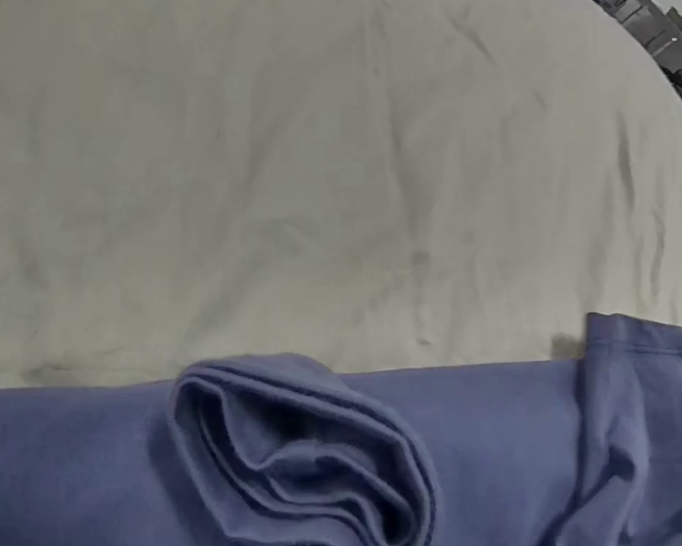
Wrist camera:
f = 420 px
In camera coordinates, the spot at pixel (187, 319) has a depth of 133 mm.
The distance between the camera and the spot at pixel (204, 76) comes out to 180 mm.
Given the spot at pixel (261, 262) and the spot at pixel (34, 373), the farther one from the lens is the spot at pixel (261, 262).
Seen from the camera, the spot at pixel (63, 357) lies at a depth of 113 mm.
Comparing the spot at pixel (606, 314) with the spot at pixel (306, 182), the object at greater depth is the spot at pixel (606, 314).
